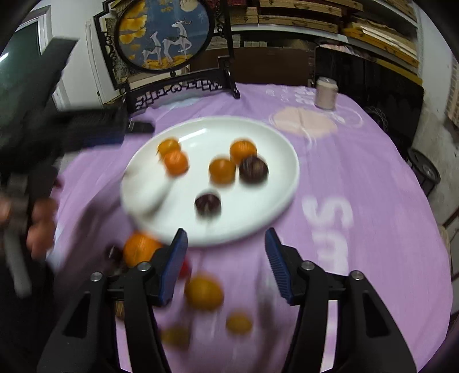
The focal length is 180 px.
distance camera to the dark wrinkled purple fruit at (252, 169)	230 millimeters
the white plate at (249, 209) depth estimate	212 millimeters
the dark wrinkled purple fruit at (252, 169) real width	39 millimeters
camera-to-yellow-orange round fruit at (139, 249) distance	155 millimeters
